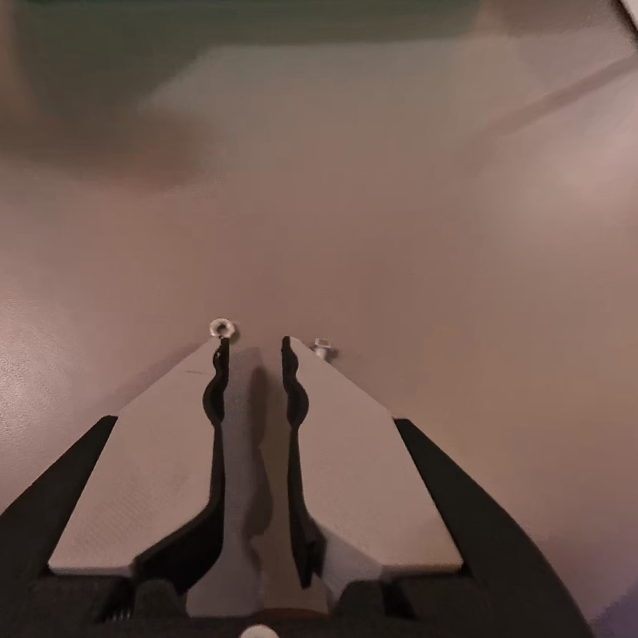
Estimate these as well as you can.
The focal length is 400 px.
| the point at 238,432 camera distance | 160 mm |
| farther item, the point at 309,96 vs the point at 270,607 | the point at 309,96 |
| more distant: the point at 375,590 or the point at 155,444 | the point at 155,444 |
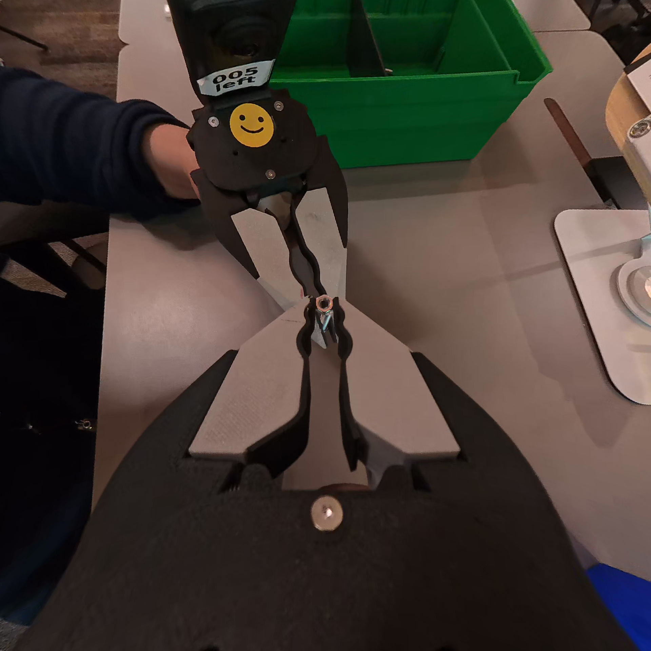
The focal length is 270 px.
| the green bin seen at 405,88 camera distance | 243 mm |
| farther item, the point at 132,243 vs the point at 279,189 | the point at 132,243 |
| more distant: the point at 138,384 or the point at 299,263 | the point at 299,263 |
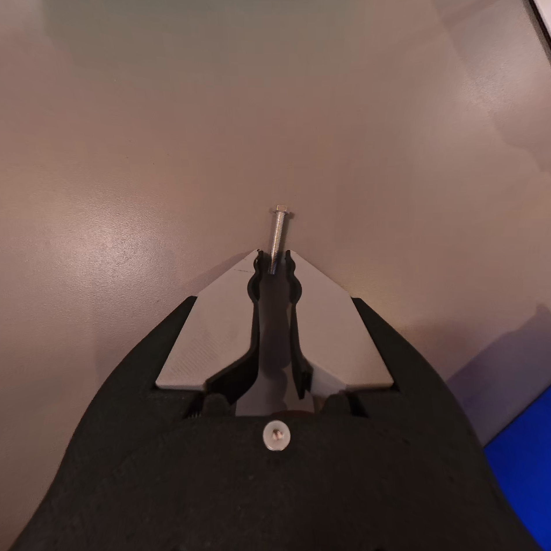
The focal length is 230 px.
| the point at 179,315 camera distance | 86 mm |
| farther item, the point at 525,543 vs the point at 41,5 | the point at 41,5 |
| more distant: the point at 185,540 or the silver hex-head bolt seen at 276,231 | the silver hex-head bolt seen at 276,231 |
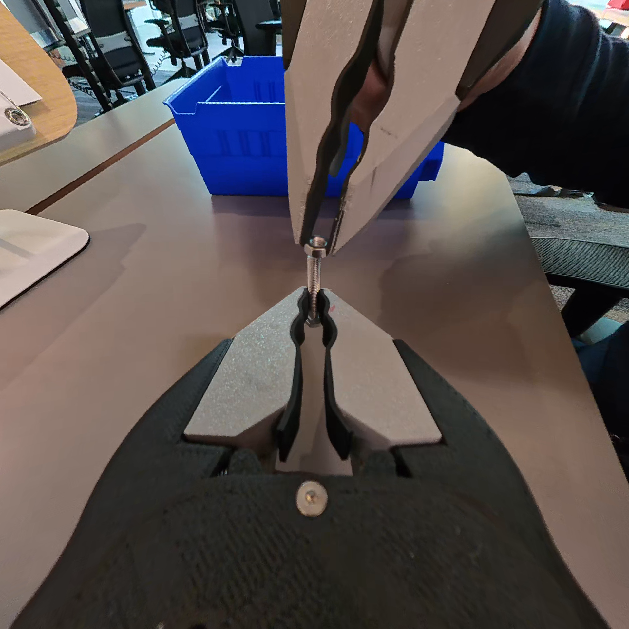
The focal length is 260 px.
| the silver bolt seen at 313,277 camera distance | 123 mm |
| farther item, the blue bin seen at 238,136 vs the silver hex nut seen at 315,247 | the blue bin |
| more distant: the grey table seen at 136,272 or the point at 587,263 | the point at 587,263 |
